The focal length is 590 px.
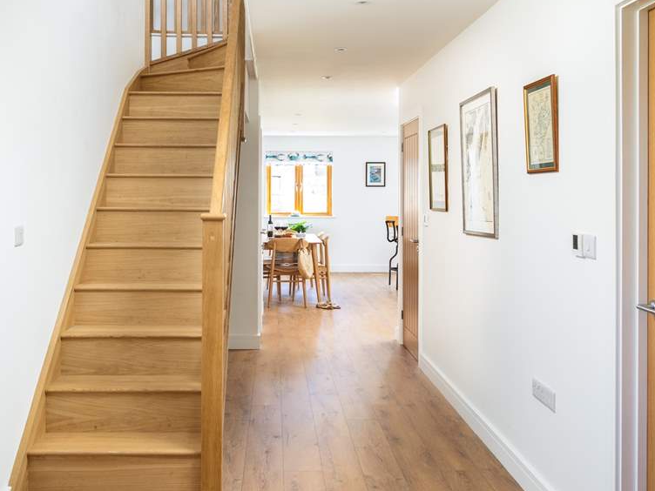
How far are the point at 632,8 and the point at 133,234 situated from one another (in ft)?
8.74

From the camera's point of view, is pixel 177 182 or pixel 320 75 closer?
pixel 177 182

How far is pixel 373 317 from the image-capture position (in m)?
6.77

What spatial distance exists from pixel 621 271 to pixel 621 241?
10 cm

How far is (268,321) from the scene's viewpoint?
6408 millimetres

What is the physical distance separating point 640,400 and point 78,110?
2855 millimetres

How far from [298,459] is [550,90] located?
2.06 metres

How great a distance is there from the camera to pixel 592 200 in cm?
224

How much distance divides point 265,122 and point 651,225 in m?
6.78

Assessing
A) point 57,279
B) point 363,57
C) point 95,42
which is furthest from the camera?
point 363,57

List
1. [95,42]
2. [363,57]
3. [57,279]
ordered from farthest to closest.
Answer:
1. [363,57]
2. [95,42]
3. [57,279]

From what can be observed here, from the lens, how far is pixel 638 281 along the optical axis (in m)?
2.08

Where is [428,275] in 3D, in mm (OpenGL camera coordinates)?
(751, -226, -4537)

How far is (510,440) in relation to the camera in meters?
2.98

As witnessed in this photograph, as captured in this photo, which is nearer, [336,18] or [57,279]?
[57,279]

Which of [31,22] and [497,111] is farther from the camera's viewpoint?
[497,111]

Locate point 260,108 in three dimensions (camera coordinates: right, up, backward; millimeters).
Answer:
(-789, 1612, -6881)

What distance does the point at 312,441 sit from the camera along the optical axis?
3.19 meters

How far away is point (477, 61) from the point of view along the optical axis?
3428 mm

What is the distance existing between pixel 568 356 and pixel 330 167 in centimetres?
848

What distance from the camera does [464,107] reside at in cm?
363

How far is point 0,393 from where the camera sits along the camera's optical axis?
2166 millimetres

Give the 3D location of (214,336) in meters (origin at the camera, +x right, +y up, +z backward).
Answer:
(-0.48, -0.38, -2.47)
